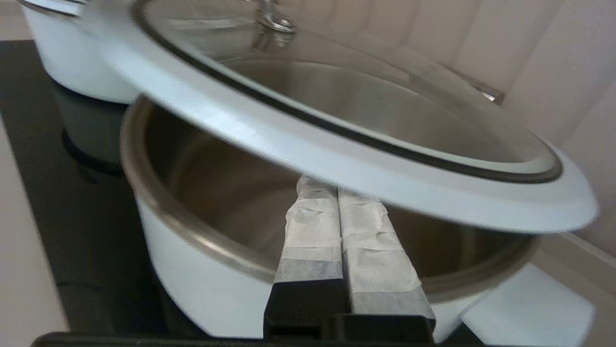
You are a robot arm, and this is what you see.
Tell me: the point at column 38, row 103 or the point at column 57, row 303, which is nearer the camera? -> The point at column 57, row 303.
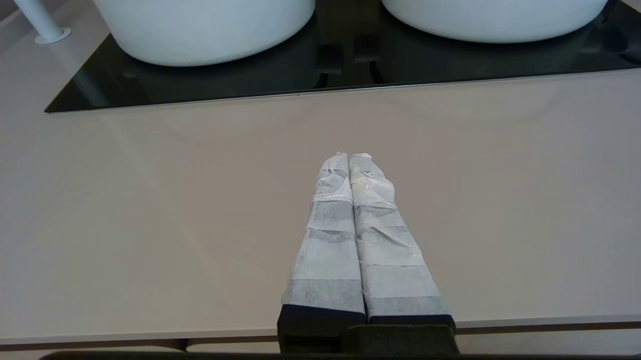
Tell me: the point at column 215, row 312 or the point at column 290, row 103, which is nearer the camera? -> The point at column 215, row 312.
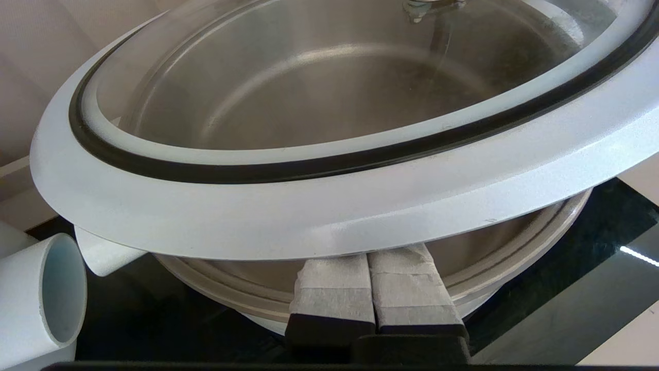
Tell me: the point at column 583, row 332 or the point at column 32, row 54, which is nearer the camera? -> The point at column 583, row 332.
